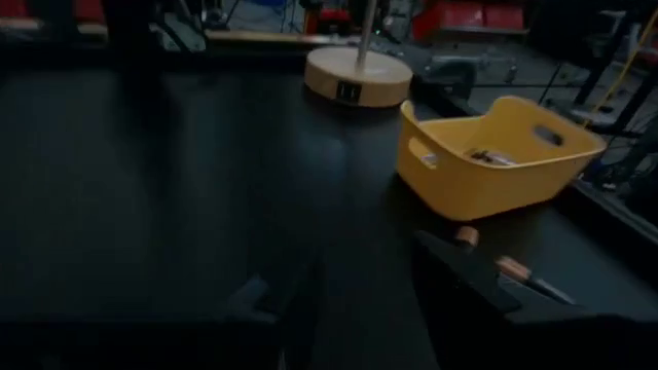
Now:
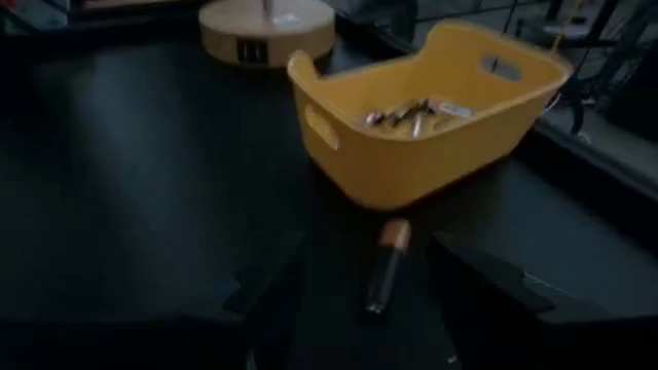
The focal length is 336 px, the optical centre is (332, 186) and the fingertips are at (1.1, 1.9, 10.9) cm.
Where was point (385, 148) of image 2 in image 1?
[470, 171]
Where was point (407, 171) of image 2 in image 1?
[481, 191]
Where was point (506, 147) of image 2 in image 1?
[548, 193]
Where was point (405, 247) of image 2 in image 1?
[476, 245]
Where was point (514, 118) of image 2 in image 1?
[557, 172]
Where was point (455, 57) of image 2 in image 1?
[514, 121]
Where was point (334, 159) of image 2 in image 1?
[427, 177]
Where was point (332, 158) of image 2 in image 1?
[425, 176]
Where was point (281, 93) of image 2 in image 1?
[359, 126]
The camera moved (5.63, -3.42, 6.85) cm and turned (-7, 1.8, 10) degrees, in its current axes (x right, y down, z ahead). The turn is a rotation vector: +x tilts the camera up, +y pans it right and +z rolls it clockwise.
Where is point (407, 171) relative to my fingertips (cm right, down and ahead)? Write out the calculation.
Same point in image 1: (481, 191)
Lens distortion: small
Corrected for the turn = (481, 191) rotated by (7, -1.8, -10) degrees = (465, 125)
Disparity in x = 465 - 407 = 58 px
Pixels from centre = 465 - 332 = 133 px
Depth = (focal length * move right - pixels from centre * move ahead) / disparity = (336 * 5.63 - 133 * 6.85) / 58 = (1891.68 - 911.05) / 58 = 980.63 / 58 = 16.9 cm
Right of the camera = (x - centre x) * depth / focal length = (407 - 332) * 16.9 / 336 = 3.8 cm
Down from the camera = (y - centre y) * depth / focal length = (171 - 186) * 16.9 / 336 = -0.8 cm
From the fingertips = (right, down, depth) - fingertips = (3.8, -0.8, 16.9) - (1.1, 1.9, 10.9) = (2.7, -2.7, 6.0) cm
Between the fingers? no
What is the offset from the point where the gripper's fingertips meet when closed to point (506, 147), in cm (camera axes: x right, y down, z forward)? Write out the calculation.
Same point in image 1: (548, 193)
Lens distortion: small
Corrected for the turn = (548, 193) rotated by (7, -1.8, -10) degrees = (530, 116)
Disparity in y = 116 - 147 = -31 px
Pixels from centre = 116 - 186 = -70 px
Depth = (focal length * move down - pixels from centre * move ahead) / disparity = (336 * (-3.42) - (-70) * 6.85) / (-31) = (-1149.12 - (-479.5)) / (-31) = -669.62 / (-31) = 21.6 cm
Right of the camera = (x - centre x) * depth / focal length = (506 - 332) * 21.6 / 336 = 11.2 cm
Down from the camera = (y - centre y) * depth / focal length = (147 - 186) * 21.6 / 336 = -2.5 cm
From the fingertips = (right, down, depth) - fingertips = (11.2, -2.5, 21.6) - (1.1, 1.9, 10.9) = (10.1, -4.4, 10.7) cm
Between the fingers? no
